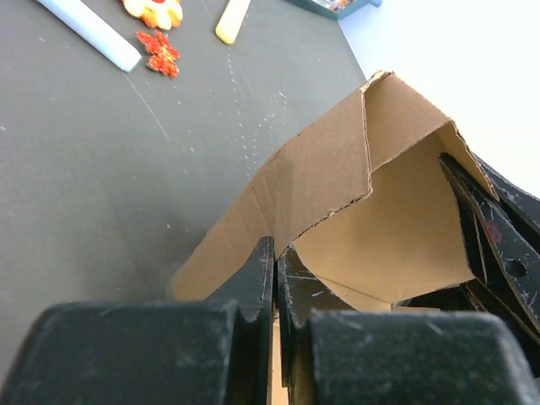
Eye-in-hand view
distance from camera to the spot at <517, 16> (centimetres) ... 56
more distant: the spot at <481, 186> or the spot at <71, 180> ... spot at <71, 180>
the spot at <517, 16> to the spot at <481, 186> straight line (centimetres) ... 57
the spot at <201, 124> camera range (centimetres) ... 31
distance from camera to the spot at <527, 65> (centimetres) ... 56
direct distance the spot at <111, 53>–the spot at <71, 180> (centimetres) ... 11
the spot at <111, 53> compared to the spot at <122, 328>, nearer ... spot at <122, 328>
